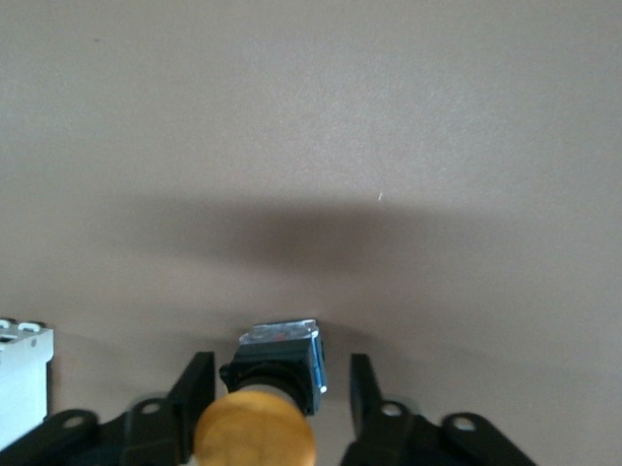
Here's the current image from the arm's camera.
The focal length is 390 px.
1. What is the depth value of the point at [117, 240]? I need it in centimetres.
19.6 centimetres
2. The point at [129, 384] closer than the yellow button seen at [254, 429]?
no
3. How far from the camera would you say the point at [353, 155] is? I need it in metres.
0.182 metres
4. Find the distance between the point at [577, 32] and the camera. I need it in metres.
0.167 metres
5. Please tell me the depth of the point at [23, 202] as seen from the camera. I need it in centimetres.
19.8 centimetres
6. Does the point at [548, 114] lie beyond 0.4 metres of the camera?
no
